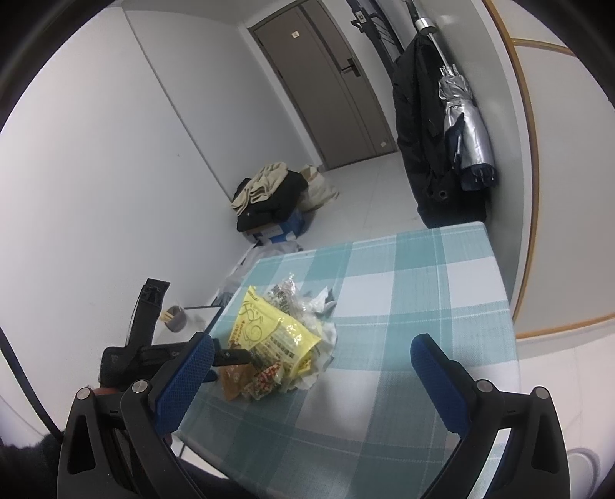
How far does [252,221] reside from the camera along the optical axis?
129.5 centimetres

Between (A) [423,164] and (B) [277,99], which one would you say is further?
(B) [277,99]

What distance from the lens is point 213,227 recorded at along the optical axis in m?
1.270

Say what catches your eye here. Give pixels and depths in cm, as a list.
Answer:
- dark coat (422,134): 35.6 cm
- floor (362,198): 152.8 cm
- grey door (326,88): 185.1 cm
- silver folded umbrella (465,134): 26.9 cm

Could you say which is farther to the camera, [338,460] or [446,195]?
[446,195]

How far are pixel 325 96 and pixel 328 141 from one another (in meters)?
0.502

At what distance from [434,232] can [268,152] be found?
1.810 metres

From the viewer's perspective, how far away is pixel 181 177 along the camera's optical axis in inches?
42.97

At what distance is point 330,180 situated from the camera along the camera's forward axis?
2.128m

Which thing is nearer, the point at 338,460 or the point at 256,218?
the point at 338,460

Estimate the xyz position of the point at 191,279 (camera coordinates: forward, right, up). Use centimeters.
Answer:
(111.8, -63.3, -6.7)

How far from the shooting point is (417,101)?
12.30 inches

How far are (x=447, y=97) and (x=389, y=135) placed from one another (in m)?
2.087

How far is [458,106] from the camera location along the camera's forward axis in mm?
259

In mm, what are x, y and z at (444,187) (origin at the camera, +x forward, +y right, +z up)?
(373, 243, 146)

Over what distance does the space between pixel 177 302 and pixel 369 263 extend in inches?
41.00

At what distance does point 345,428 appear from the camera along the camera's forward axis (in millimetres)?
177

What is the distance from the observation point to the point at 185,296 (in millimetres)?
1078
